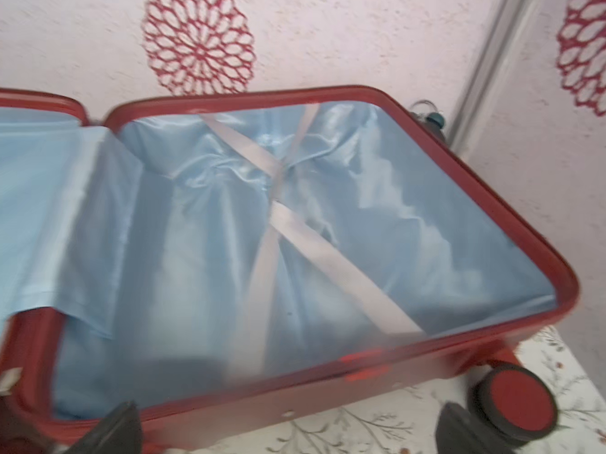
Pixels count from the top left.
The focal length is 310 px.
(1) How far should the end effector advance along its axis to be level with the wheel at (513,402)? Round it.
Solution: about 12cm
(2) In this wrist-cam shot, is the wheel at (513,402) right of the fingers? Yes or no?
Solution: yes
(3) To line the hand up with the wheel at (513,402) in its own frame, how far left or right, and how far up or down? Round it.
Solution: right 19cm; down 14cm
